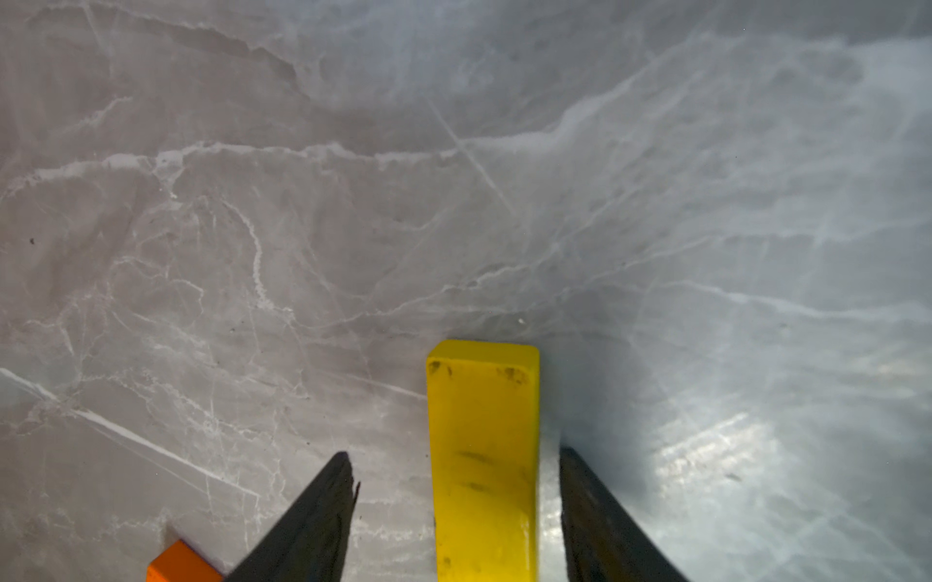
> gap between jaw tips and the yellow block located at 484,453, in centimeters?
1.3 centimeters
